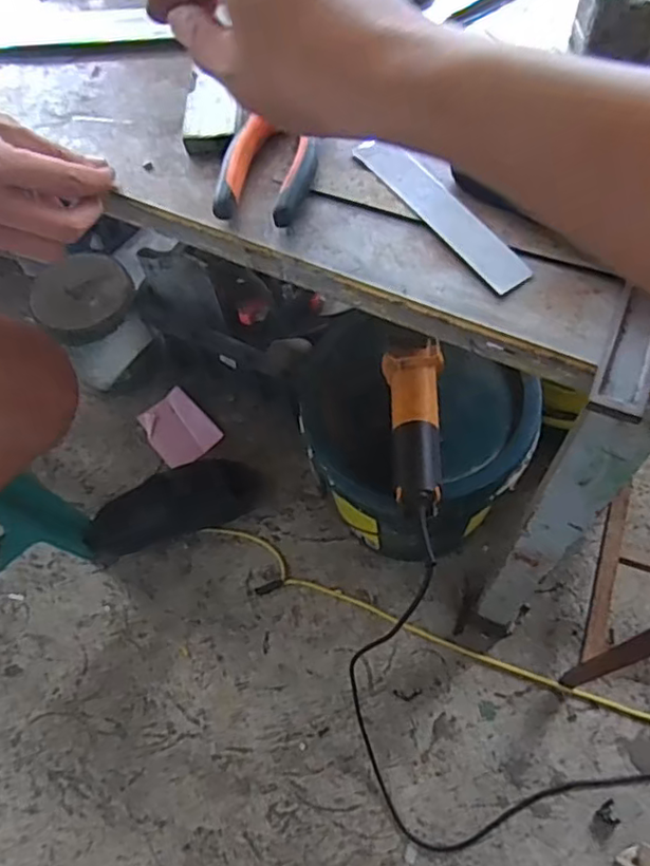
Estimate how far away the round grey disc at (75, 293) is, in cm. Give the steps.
Edges: (29, 298), (134, 298)
Real size ~ 17.3 cm
Size in pixels = 134 - 29 = 105 px
Focal length ~ 650 px
Depth = focal length * real size / size in pixels = 650 * 17.3 / 105 = 107.1 cm
